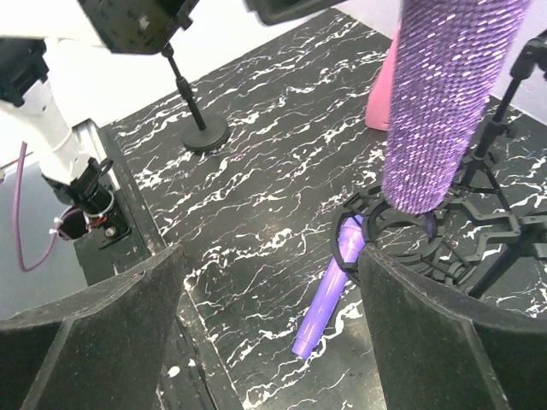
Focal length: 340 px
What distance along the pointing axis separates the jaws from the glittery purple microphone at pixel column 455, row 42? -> 0.031 m.
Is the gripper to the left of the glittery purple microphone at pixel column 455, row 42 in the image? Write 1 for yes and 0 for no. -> 1
